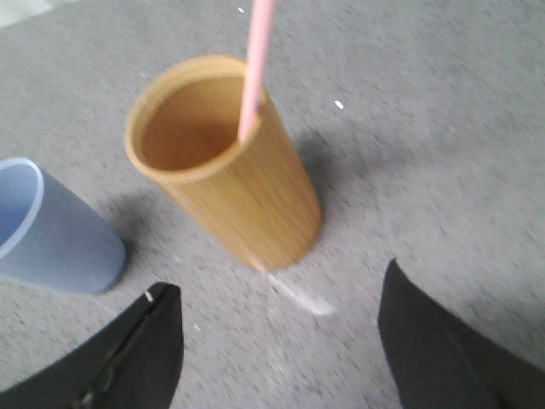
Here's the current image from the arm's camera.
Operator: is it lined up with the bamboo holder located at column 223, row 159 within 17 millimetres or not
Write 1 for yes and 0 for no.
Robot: 0
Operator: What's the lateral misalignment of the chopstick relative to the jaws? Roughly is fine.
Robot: left 9 millimetres
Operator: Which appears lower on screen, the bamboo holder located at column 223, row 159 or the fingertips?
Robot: the fingertips
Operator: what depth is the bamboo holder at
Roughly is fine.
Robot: 201 millimetres
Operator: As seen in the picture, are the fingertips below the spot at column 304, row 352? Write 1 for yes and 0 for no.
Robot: 0
